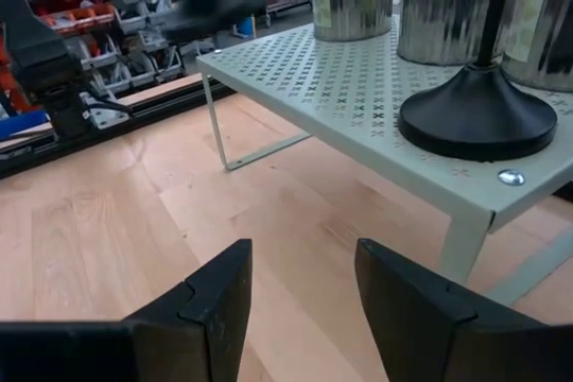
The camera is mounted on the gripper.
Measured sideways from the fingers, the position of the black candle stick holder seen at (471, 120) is 8 centimeters to the right.
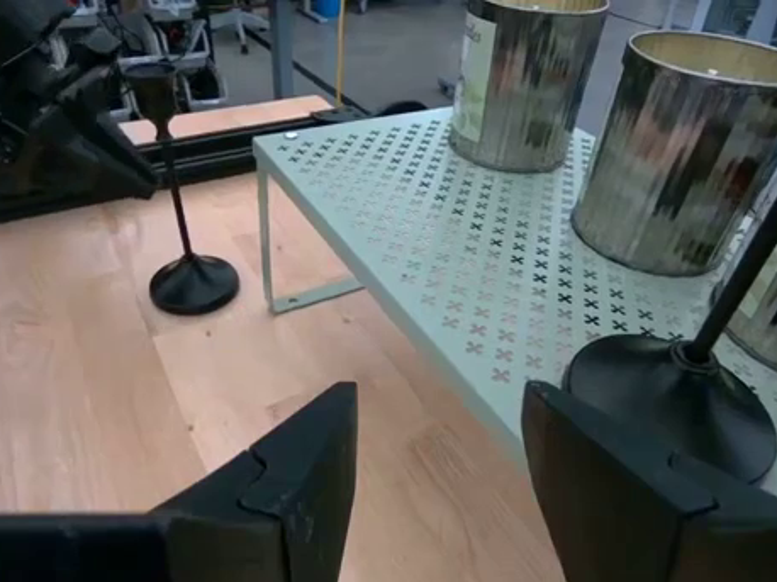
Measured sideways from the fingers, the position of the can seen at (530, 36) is 6 centimeters to the right.
